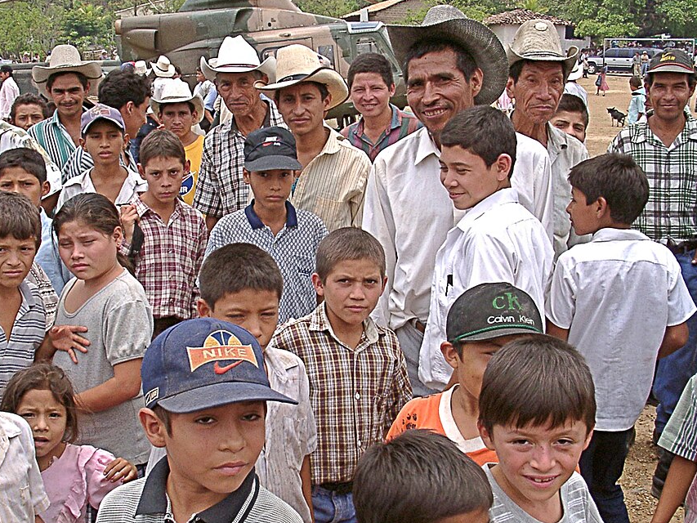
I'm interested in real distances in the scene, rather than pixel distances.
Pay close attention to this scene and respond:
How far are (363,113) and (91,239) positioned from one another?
2.96 m

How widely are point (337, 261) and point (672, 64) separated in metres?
3.04

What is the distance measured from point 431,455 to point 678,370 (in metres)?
3.60

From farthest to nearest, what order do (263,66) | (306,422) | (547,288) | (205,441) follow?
(263,66) > (547,288) > (306,422) > (205,441)

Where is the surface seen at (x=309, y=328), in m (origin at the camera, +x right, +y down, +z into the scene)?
(-0.15, 0.26, 3.03)

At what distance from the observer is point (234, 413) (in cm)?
183

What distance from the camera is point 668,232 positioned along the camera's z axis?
497 centimetres

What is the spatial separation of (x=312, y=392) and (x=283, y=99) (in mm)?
1946

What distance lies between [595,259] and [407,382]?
940mm

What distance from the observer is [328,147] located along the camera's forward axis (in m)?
4.21

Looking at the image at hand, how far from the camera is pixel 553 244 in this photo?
404 cm

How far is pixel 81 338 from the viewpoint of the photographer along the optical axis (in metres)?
3.05

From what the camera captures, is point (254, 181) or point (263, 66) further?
point (263, 66)

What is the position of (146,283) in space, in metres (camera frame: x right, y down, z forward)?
(-1.04, 0.11, 4.05)

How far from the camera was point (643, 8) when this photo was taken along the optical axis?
67.4 m

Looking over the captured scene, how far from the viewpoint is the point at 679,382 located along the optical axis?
495 centimetres

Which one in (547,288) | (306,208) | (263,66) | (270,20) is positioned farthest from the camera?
(270,20)

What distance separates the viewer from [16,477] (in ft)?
7.21

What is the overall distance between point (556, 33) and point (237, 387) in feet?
11.2

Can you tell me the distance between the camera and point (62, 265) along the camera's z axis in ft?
12.7

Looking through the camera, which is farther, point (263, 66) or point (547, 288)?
point (263, 66)

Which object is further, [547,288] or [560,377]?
[547,288]

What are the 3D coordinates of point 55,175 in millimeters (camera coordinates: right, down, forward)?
(-1836, -540, 4898)
